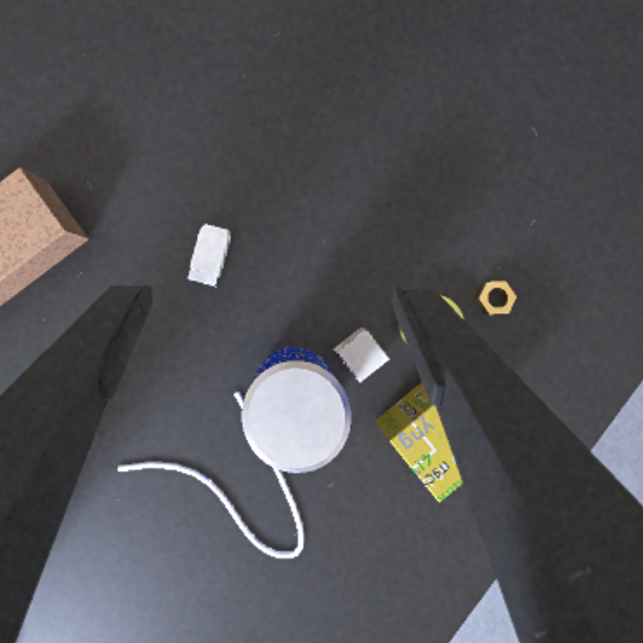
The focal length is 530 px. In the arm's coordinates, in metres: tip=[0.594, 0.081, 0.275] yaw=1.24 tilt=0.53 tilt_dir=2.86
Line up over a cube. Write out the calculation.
Cube: at (361, 354)
Spot straight below the gripper: (284, 304)
Error right in the image ≈ 0.060 m
Error up in the image ≈ -0.039 m
Image right, in the arm's axes = (cos(yaw), sin(yaw)) = (cos(1.24), sin(1.24)) = (0.325, 0.946)
Image up, in the arm's axes = (-sin(yaw), cos(yaw)) = (-0.946, 0.325)
Move = error right * image right + error up * image up = 0.060 * (0.325, 0.946) + (-0.039) * (-0.946, 0.325) = (0.056, 0.044) m
Target = tip + move = (0.594, 0.081) + (0.056, 0.044) = (0.650, 0.125) m
Length of the move = sqrt(0.056^2 + 0.044^2) = 0.071 m
Already lined up (within 0.02 m)? 0.071 >= 0.02, so no
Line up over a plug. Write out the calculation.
Plug: at (208, 255)
Spot straight below the gripper: (284, 304)
Error right in the image ≈ -0.063 m
Error up in the image ≈ 0.040 m
Image right, in the arm's axes = (cos(yaw), sin(yaw)) = (cos(1.24), sin(1.24)) = (0.325, 0.946)
Image up, in the arm's axes = (-sin(yaw), cos(yaw)) = (-0.946, 0.325)
Move = error right * image right + error up * image up = -0.063 * (0.325, 0.946) + 0.040 * (-0.946, 0.325) = (-0.058, -0.047) m
Target = tip + move = (0.594, 0.081) + (-0.058, -0.047) = (0.536, 0.034) m
Length of the move = sqrt((-0.058)^2 + (-0.047)^2) = 0.075 m
Already lined up (within 0.02 m)? 0.075 >= 0.02, so no
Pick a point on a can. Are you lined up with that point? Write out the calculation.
Can: at (295, 411)
Spot straight below the gripper: (284, 304)
Error right in the image ≈ 0.008 m
Error up in the image ≈ -0.065 m
Image right, in the arm's axes = (cos(yaw), sin(yaw)) = (cos(1.24), sin(1.24)) = (0.325, 0.946)
Image up, in the arm's axes = (-sin(yaw), cos(yaw)) = (-0.946, 0.325)
Move = error right * image right + error up * image up = 0.008 * (0.325, 0.946) + (-0.065) * (-0.946, 0.325) = (0.064, -0.014) m
Target = tip + move = (0.594, 0.081) + (0.064, -0.014) = (0.658, 0.067) m
Length of the move = sqrt(0.064^2 + (-0.014)^2) = 0.066 m
Lined up (within 0.02 m)? 0.066 >= 0.02, so no
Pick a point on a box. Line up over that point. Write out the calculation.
Box: at (422, 441)
Spot straight below the gripper: (284, 304)
Error right in the image ≈ 0.096 m
Error up in the image ≈ -0.094 m
Image right, in the arm's axes = (cos(yaw), sin(yaw)) = (cos(1.24), sin(1.24)) = (0.325, 0.946)
Image up, in the arm's axes = (-sin(yaw), cos(yaw)) = (-0.946, 0.325)
Move = error right * image right + error up * image up = 0.096 * (0.325, 0.946) + (-0.094) * (-0.946, 0.325) = (0.120, 0.060) m
Target = tip + move = (0.594, 0.081) + (0.120, 0.060) = (0.714, 0.141) m
Length of the move = sqrt(0.120^2 + 0.060^2) = 0.134 m
Already lined up (within 0.02 m)? 0.134 >= 0.02, so no
